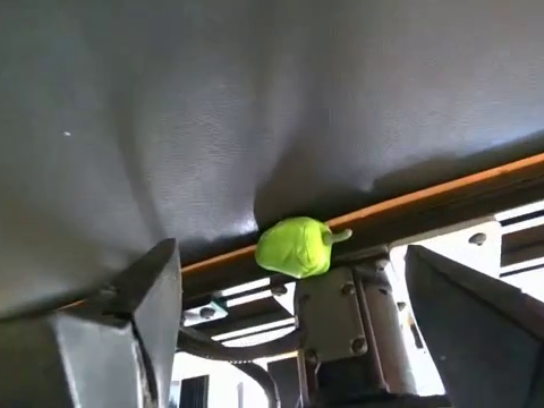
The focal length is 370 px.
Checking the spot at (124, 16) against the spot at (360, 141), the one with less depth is the spot at (124, 16).
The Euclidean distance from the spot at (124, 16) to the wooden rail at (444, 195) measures 148 millimeters.
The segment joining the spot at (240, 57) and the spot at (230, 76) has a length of 8 millimeters.
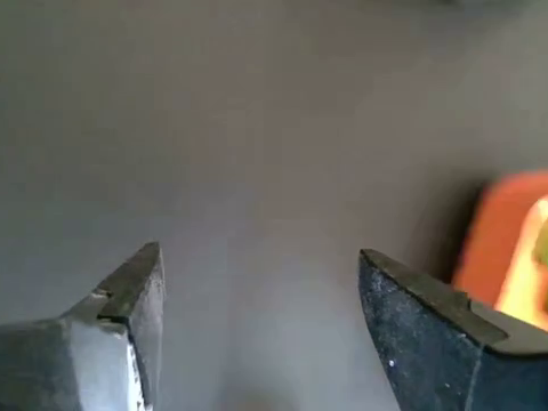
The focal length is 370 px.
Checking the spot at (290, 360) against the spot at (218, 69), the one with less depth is the spot at (218, 69).
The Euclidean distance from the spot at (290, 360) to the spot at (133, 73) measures 199 millimeters.
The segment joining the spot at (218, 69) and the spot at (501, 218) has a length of 205 millimeters.
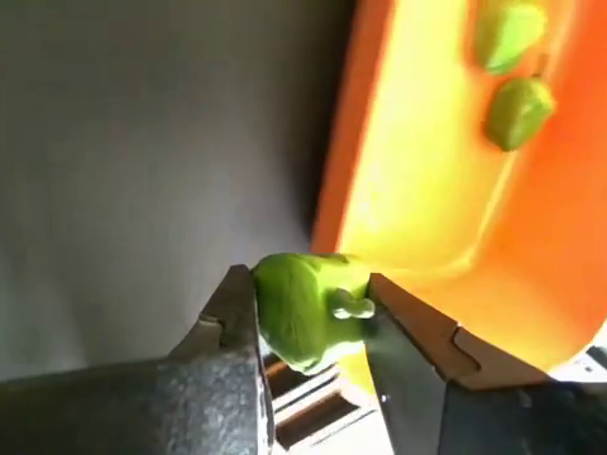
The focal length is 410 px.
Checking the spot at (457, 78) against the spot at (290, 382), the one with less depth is the spot at (457, 78).
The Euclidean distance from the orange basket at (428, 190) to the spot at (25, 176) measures 196 millimeters.
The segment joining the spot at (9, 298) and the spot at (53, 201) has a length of 55 millimeters.
